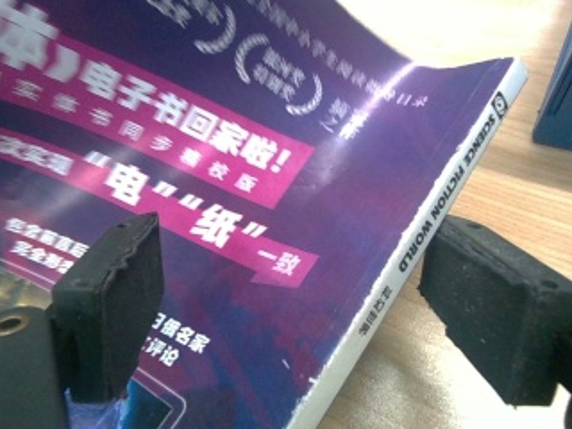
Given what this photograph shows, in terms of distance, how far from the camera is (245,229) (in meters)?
0.112

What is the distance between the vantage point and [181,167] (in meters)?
0.115

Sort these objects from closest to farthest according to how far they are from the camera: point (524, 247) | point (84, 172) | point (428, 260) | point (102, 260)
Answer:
point (102, 260) < point (428, 260) < point (84, 172) < point (524, 247)

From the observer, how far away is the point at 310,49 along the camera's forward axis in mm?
116

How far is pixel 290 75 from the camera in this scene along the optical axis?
0.389 feet

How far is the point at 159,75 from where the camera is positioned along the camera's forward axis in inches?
4.36

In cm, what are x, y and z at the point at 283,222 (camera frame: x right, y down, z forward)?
(-0.1, 0.2, 10.8)

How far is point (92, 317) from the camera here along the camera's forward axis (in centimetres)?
5.6

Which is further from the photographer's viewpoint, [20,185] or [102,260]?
[20,185]

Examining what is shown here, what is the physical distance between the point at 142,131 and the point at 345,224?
63 millimetres

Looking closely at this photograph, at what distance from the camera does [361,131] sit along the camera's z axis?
4.60 inches

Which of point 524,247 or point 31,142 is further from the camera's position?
point 524,247

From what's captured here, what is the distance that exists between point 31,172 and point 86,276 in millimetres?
70

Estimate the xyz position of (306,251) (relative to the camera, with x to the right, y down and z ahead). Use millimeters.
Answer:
(5, 9, 97)

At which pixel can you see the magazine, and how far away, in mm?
(238, 179), 118 mm

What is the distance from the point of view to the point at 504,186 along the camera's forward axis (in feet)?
0.526

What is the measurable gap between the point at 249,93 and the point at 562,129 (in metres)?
0.128
